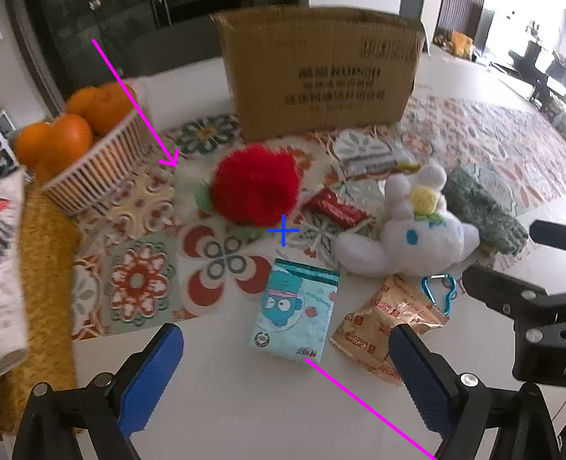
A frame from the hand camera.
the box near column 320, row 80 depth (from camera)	25.7 cm.
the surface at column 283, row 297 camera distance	18.1 cm.
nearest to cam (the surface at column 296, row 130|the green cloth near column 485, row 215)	The green cloth near column 485, row 215.
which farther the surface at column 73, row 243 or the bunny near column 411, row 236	The surface at column 73, row 243.
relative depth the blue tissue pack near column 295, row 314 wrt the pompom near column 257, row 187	-2.6 cm.
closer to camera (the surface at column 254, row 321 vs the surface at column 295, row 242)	The surface at column 254, row 321.
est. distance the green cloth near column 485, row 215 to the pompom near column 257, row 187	24.4 cm.
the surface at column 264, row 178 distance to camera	20.1 cm.
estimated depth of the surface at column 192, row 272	22.5 cm.
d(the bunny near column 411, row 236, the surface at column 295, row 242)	10.4 cm.
